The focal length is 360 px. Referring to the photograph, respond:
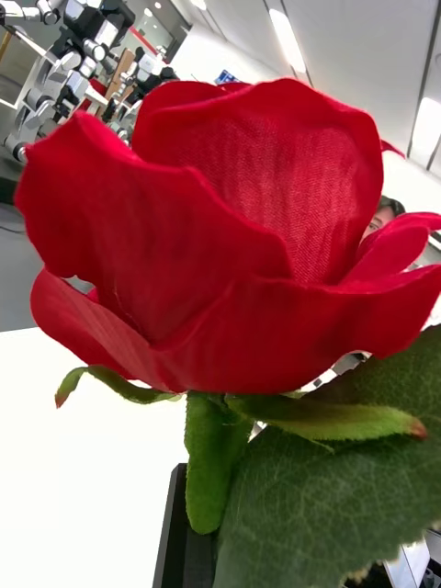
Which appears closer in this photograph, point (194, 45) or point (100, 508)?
point (100, 508)

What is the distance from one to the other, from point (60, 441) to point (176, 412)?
19.5cm

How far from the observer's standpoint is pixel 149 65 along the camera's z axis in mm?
3387

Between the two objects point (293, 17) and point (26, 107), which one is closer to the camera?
point (26, 107)

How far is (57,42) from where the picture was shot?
7.169ft

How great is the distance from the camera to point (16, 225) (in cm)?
223.1

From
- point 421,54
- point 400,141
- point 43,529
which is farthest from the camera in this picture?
point 400,141

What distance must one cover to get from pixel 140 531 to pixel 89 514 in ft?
0.18

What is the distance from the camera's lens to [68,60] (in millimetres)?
2195

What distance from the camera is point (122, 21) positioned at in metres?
2.09

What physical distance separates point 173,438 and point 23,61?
555.5 centimetres

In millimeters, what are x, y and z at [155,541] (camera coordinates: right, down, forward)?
(-64, 253, 364)

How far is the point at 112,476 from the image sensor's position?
0.39 meters

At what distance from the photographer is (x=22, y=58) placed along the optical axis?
14.530 ft

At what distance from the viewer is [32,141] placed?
2.40 metres

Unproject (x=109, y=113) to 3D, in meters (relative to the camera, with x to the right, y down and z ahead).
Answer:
(-1.086, -1.810, 3.575)

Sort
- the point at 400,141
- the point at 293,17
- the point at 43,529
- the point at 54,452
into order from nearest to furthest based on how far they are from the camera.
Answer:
1. the point at 43,529
2. the point at 54,452
3. the point at 293,17
4. the point at 400,141

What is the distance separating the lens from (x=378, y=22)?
3.38 meters

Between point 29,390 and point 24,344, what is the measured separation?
0.07m

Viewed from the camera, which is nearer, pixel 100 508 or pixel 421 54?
pixel 100 508

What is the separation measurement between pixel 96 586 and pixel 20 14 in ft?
9.63

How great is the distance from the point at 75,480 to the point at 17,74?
563.2 cm

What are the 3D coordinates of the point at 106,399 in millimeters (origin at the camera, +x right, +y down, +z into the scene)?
(-150, 140, 480)
